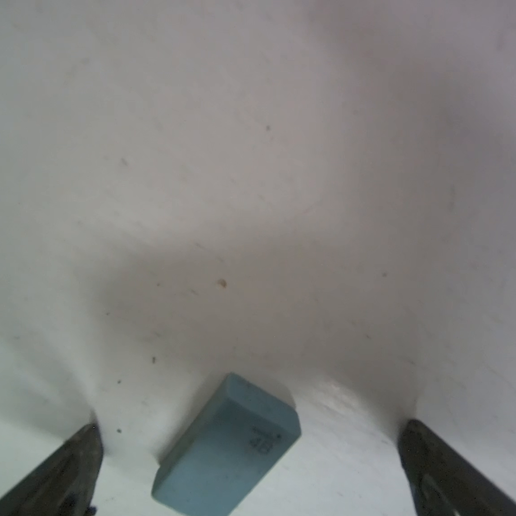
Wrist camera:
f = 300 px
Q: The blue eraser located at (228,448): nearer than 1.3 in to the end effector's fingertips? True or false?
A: True
